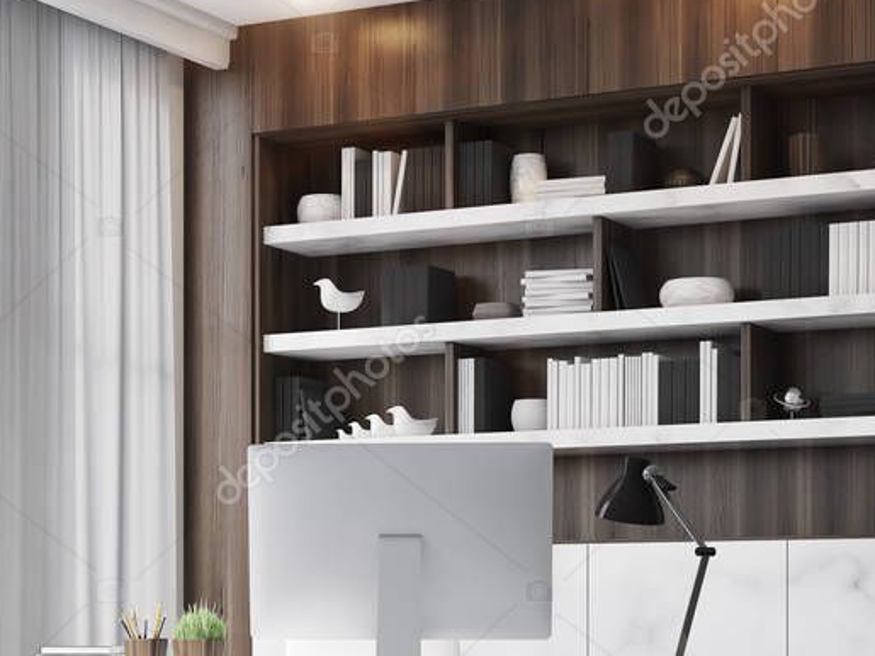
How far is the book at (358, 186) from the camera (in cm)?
684.8
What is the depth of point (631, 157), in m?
6.344
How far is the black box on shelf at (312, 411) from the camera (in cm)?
698.8
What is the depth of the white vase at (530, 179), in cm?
655.1
